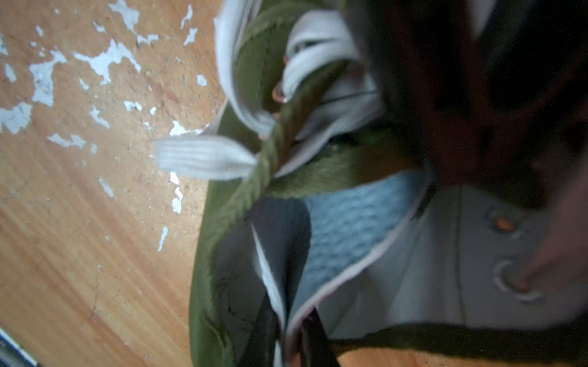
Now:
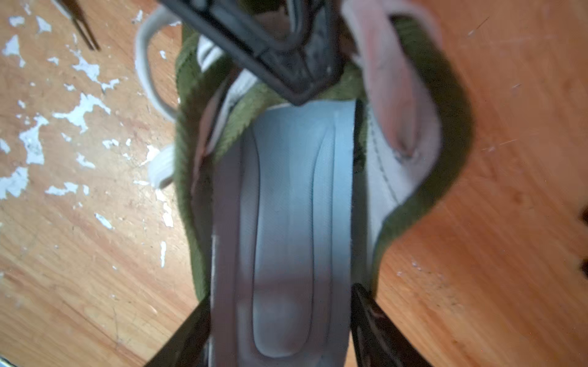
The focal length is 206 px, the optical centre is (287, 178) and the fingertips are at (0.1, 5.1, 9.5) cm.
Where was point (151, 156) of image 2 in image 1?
[174, 133]
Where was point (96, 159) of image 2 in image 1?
[113, 119]
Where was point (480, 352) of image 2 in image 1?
out of view
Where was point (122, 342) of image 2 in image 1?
[98, 313]
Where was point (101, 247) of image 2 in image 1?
[97, 213]
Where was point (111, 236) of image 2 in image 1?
[110, 205]
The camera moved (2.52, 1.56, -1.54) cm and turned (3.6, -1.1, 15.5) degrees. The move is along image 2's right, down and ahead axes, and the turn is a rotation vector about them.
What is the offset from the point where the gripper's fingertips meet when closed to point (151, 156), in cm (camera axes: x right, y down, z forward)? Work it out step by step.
Same point in image 1: (174, 133)
Lens distortion: small
Without the rotation = (174, 133) rotated by (-3.6, 1.1, -15.5) degrees = (174, 177)
Disparity in x = 174 − 151 = 23 px
Pixels from centre = 174 − 287 = -113 px
Depth = (focal length × move right − pixels from centre × move ahead) ÷ disparity = (206 × 2.52 − (-113) × (-1.54)) ÷ 23 = (519.12 − 174.02) ÷ 23 = 345.1 ÷ 23 = 15.0 cm
Right of the camera = (x − centre x) × depth ÷ focal length = (151 − 287) × 15.0 ÷ 206 = -9.9 cm
Down from the camera = (y − centre y) × depth ÷ focal length = (156 − 178) × 15.0 ÷ 206 = -1.6 cm
From the fingertips = (right, down, depth) − fingertips = (-9.9, -1.6, 15.0) − (0.1, 5.1, 9.5) = (-10.0, -6.7, 5.5) cm
Would the fingertips close on that exact spot? no
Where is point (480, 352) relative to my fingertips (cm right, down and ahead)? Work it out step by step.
Same point in image 1: out of view, so can't triangulate
Depth ≈ 18.9 cm
Right of the camera ≈ 17.7 cm
Down from the camera ≈ 14.9 cm
From the fingertips = (right, down, depth) − fingertips = (17.7, 14.9, 18.9) − (0.1, 5.1, 9.5) = (17.6, 9.8, 9.4) cm
Would the fingertips close on that exact spot? no
